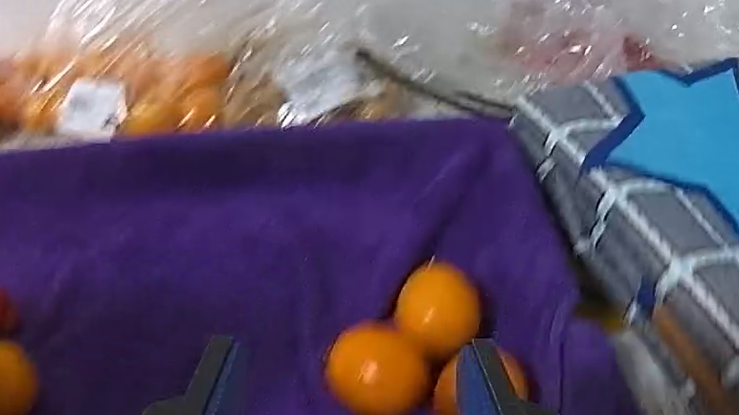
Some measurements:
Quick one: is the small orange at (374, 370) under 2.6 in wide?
yes
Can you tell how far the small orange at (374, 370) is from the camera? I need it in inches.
about 7.7 in
